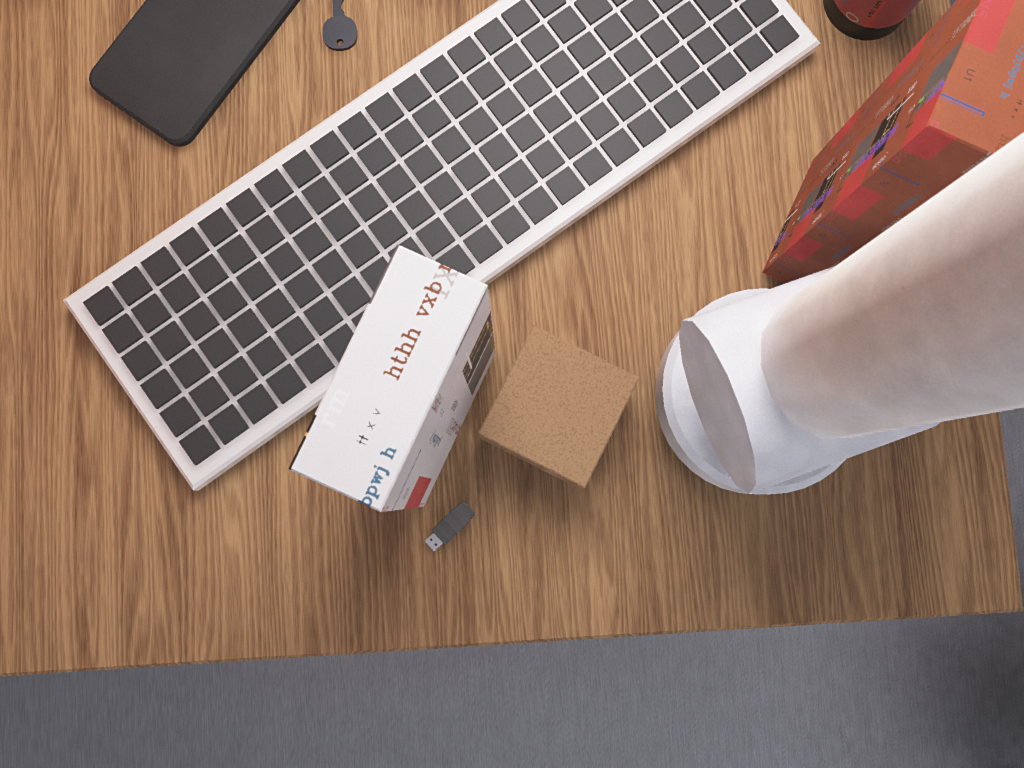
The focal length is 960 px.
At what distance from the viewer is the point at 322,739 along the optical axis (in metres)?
1.393

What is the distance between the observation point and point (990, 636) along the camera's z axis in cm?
141.0

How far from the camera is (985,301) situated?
0.703ft

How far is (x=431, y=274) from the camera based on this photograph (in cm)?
36.7

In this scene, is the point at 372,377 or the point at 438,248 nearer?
the point at 372,377

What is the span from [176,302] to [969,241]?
1.397 ft

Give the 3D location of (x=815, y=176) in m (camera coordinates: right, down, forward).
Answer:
(0.164, -0.112, 0.518)

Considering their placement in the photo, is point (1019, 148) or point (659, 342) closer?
point (1019, 148)

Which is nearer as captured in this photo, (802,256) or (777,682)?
(802,256)

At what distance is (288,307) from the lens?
529mm

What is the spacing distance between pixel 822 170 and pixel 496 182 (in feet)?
0.574

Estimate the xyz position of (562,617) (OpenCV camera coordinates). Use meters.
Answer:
(0.028, 0.128, 0.527)

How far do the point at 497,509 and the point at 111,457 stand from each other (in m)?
0.218

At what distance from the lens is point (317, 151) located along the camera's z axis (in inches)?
21.23

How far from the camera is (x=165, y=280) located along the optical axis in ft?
1.748

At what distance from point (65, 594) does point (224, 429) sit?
0.128 meters

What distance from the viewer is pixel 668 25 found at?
55.1 centimetres

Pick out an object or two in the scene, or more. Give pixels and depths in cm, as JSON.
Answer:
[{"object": "box", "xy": [401, 386], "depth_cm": 36.2}, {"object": "plug", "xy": [450, 525], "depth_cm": 52.7}]
